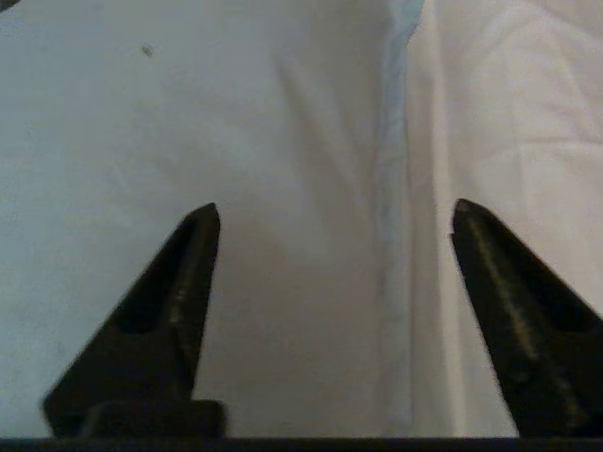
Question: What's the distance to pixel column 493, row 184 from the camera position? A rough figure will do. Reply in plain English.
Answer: Pixel column 493, row 184 is at a depth of 10 inches.

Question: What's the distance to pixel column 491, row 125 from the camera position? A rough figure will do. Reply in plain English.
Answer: Pixel column 491, row 125 is at a depth of 11 inches.

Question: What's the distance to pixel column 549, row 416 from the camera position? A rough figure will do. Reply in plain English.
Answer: Pixel column 549, row 416 is at a depth of 3 inches.

